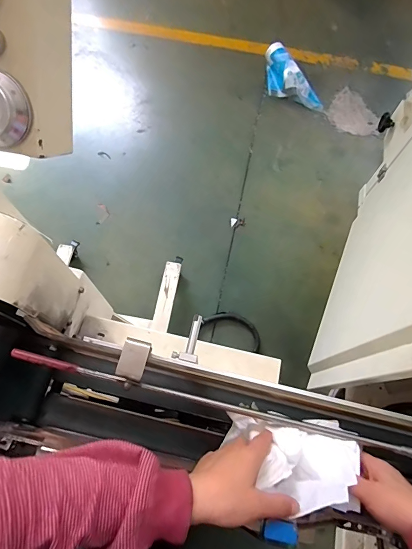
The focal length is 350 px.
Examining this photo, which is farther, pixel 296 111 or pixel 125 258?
pixel 296 111

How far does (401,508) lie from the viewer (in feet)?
1.078

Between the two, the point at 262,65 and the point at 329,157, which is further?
the point at 262,65

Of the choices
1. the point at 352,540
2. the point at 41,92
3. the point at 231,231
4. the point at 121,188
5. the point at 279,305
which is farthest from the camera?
the point at 121,188

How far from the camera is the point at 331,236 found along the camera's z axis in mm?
1317

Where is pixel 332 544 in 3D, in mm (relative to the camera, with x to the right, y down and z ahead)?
(324, 693, 906)

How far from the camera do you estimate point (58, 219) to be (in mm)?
1510

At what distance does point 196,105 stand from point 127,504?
154.2 centimetres

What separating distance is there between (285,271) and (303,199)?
1.068 feet

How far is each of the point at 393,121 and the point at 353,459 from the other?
1.206 m

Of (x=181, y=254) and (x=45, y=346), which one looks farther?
(x=181, y=254)

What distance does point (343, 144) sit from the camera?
57.52 inches

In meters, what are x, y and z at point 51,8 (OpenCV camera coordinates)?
(-0.159, -0.274, 0.363)

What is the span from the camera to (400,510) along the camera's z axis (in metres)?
0.328

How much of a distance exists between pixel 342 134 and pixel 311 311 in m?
0.802

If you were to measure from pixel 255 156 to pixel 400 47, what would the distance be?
0.893 meters

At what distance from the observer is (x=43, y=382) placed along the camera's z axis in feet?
1.751

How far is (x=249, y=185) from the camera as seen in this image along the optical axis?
1416 mm

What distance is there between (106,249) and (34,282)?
85.8 cm

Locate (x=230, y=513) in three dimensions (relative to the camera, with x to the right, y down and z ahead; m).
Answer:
(0.021, 0.205, 0.303)

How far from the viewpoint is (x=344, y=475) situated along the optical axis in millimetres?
376

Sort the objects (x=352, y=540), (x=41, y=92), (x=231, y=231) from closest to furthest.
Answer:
1. (x=41, y=92)
2. (x=352, y=540)
3. (x=231, y=231)

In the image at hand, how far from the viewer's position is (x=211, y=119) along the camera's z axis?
149.2 cm
